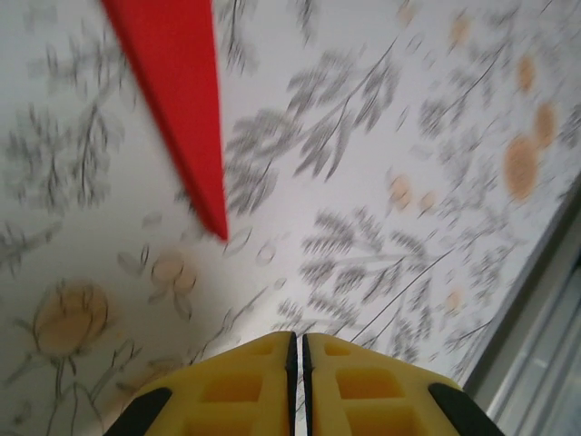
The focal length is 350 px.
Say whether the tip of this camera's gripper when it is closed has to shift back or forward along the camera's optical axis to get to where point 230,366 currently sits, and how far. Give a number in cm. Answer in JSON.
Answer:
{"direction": "back", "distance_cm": 2.3}

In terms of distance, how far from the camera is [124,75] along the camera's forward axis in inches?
3.69

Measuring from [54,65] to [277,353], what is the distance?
8.7cm

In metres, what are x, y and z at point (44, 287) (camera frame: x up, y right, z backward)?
(-0.017, -0.061, -0.086)

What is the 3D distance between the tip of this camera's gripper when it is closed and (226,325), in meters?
0.030

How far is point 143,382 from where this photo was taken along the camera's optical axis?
0.328 feet

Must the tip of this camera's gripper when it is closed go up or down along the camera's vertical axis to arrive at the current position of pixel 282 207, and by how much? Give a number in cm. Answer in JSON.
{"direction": "up", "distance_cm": 3.8}

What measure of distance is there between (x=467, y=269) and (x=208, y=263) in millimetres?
140

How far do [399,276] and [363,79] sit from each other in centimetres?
8.4

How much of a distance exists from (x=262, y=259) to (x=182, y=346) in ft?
0.119

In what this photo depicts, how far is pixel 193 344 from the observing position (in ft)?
0.352

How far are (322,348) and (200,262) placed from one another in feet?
0.156

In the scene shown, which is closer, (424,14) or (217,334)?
(217,334)

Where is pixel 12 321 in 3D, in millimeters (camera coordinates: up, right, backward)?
(-24, -67, -83)

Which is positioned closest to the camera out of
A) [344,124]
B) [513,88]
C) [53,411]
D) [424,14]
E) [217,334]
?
[53,411]

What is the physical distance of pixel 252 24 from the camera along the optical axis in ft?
0.370

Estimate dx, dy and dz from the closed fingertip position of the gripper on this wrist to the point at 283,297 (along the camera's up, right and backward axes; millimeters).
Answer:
(7, -5, -30)

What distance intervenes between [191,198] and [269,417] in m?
0.068

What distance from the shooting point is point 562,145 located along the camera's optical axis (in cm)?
23.9

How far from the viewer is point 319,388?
6.2 centimetres

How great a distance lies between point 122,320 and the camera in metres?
0.096

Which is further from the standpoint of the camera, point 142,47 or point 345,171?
point 345,171

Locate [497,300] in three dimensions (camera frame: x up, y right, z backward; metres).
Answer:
(-0.047, 0.118, -0.202)

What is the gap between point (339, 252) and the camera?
136 millimetres

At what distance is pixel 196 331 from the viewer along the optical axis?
10.7cm

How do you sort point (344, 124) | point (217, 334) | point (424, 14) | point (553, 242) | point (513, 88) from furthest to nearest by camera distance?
point (553, 242) → point (513, 88) → point (424, 14) → point (344, 124) → point (217, 334)

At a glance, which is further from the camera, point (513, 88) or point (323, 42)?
point (513, 88)
